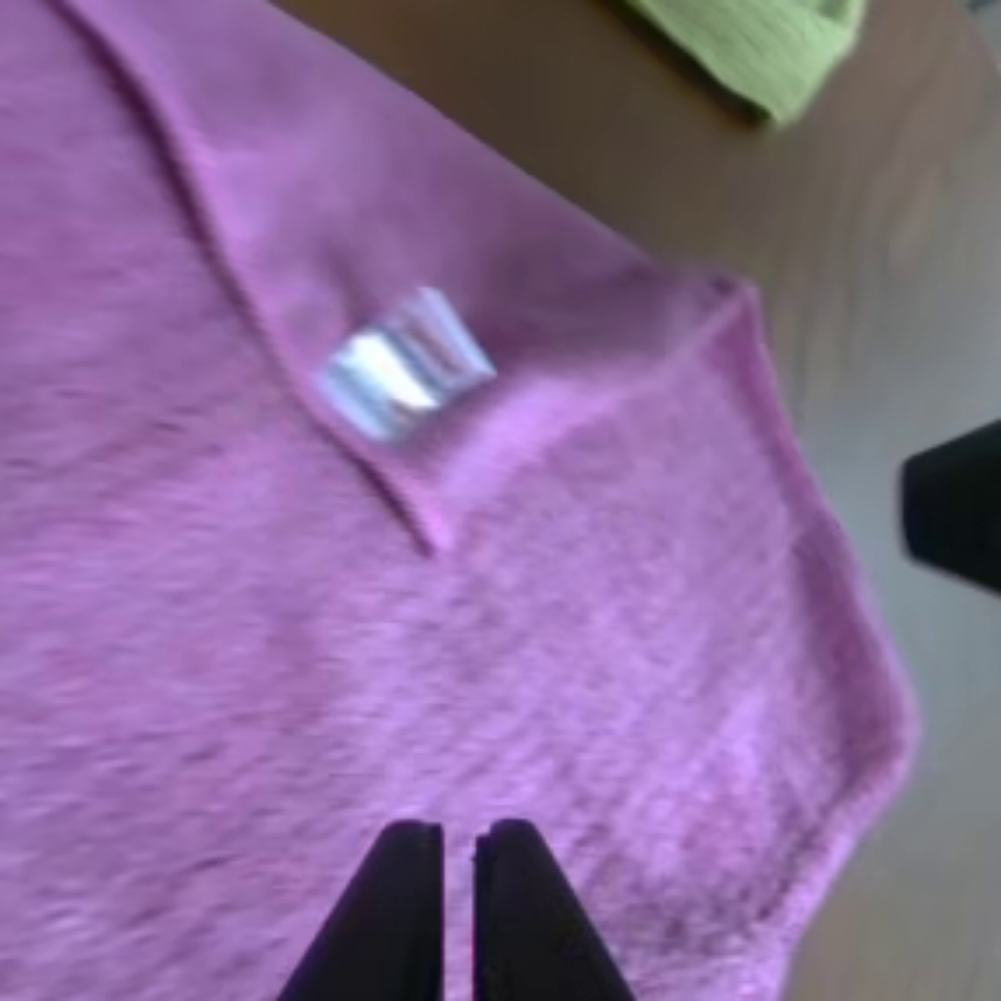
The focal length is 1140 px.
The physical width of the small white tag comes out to 22 mm.
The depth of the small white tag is 243 mm.
